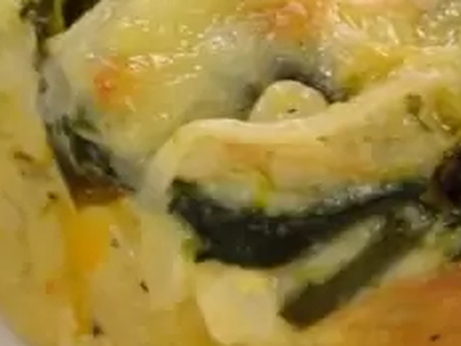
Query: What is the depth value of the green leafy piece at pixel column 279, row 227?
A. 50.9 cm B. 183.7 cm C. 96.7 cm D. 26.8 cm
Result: D.
